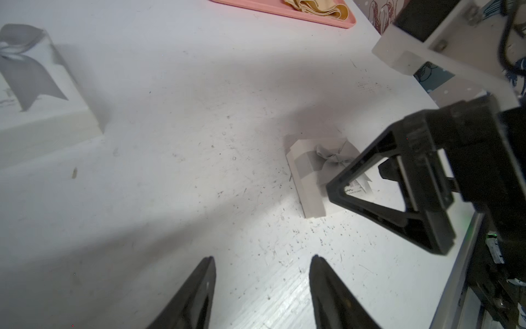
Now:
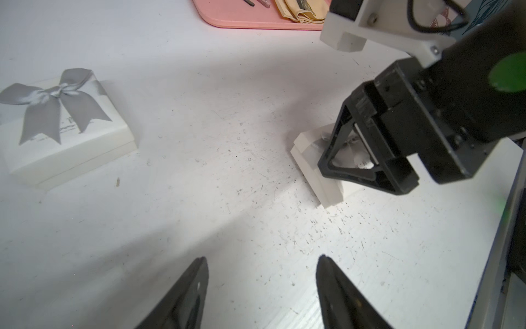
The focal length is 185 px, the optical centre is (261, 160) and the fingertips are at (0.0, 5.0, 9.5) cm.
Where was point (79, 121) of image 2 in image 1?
[22, 96]
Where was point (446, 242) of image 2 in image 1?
[417, 256]
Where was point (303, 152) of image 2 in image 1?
[296, 158]
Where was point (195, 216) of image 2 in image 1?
[167, 219]
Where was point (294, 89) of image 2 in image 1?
[289, 84]
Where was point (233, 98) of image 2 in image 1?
[222, 86]
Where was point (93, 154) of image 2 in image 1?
[42, 138]
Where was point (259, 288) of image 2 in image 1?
[232, 302]
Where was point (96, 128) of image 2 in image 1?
[45, 107]
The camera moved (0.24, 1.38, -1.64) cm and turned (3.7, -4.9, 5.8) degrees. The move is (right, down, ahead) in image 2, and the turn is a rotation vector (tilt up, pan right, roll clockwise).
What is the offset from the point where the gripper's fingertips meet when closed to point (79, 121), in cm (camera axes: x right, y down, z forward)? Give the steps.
Same point in image 1: (22, 96)
Lens distortion: small
Corrected for the turn = (22, 96) rotated by (-3.7, 4.9, -5.8) degrees = (59, 135)
Disparity in x = 59 - 79 = -20 px
Pixels from centre = 59 - 261 = -202 px
Depth = (focal length * move right - pixels from centre * move ahead) / disparity = (185 * 0.24 - (-202) * (-1.64)) / (-20) = (44.4 - 331.28) / (-20) = -286.88 / (-20) = 14.3 cm
Right of the camera: about -14.1 cm
Down from the camera: about -2.8 cm
From the fingertips = (right, down, depth) - fingertips = (-14.1, -2.8, 14.3) - (0.0, 5.0, 9.5) = (-14.1, -7.8, 4.8) cm
Would closing now pinch that exact spot? no
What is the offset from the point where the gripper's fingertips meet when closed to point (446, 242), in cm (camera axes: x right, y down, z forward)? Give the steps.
Same point in image 1: (417, 256)
Lens distortion: small
Corrected for the turn = (417, 256) rotated by (-3.7, 4.9, -5.8) degrees = (464, 261)
Disparity in y = 261 - 242 = 19 px
Pixels from centre = 261 - 160 = 101 px
Depth = (focal length * move down - pixels from centre * move ahead) / disparity = (185 * 1.38 - 101 * (-1.64)) / 19 = (255.3 - (-165.64)) / 19 = 420.94 / 19 = 22.2 cm
Right of the camera: about 22.2 cm
Down from the camera: about 9.2 cm
From the fingertips = (right, down, depth) - fingertips = (22.2, 9.2, 22.2) - (0.0, 5.0, 9.5) = (22.2, 4.2, 12.7) cm
Would closing now pinch that exact spot? no
